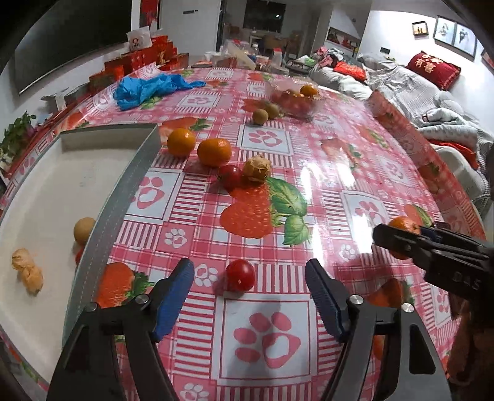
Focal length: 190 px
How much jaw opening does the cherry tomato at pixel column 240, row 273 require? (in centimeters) 2.0 centimetres
